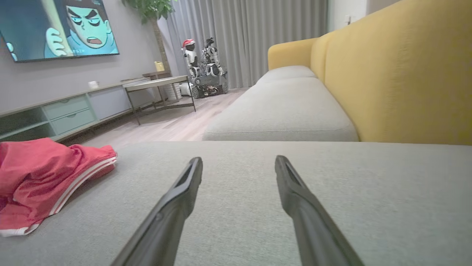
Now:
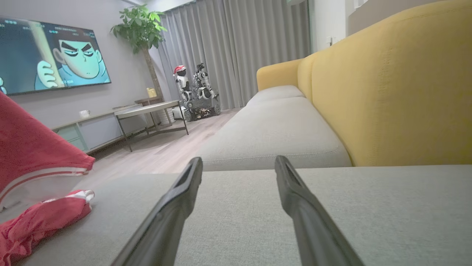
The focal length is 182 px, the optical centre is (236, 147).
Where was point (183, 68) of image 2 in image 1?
[192, 42]
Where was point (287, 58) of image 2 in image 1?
[301, 36]
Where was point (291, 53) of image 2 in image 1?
[306, 31]
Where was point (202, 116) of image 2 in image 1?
[209, 93]
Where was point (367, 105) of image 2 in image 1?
[381, 83]
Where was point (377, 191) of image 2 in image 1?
[382, 160]
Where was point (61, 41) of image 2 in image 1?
[67, 7]
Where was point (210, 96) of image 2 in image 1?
[218, 73]
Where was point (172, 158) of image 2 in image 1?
[180, 133]
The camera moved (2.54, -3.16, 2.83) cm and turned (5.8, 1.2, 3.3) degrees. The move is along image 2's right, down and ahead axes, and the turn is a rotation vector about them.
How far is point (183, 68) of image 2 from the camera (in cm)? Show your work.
Same point in image 1: (192, 42)
Lens distortion: small
Corrected for the turn = (192, 42) rotated by (-5.8, -1.2, -3.3) degrees = (185, 67)
Disparity in x = 185 - 183 = 2 px, too small to triangulate
Depth by eye ≈ 353.5 cm
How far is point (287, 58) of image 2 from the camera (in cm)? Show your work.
Same point in image 1: (301, 36)
Lens distortion: small
Corrected for the turn = (301, 36) rotated by (-5.8, -1.2, -3.3) degrees = (288, 57)
Disparity in x = 288 - 287 = 1 px, too small to triangulate
Depth by eye ≈ 332.1 cm
